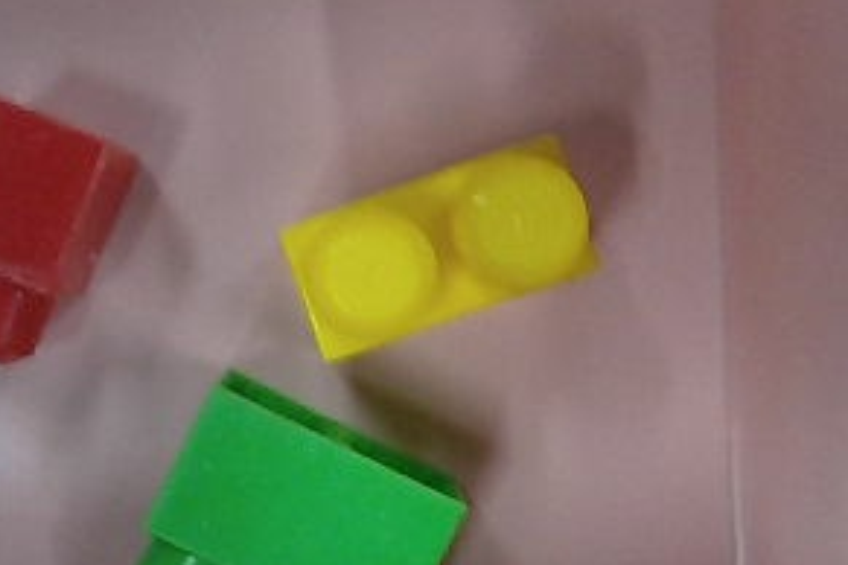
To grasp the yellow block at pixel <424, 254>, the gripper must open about 3.0 cm.
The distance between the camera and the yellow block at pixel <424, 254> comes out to 27.2 cm.
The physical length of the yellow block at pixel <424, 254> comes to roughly 6.1 cm.
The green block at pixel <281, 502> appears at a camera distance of 30.2 cm.
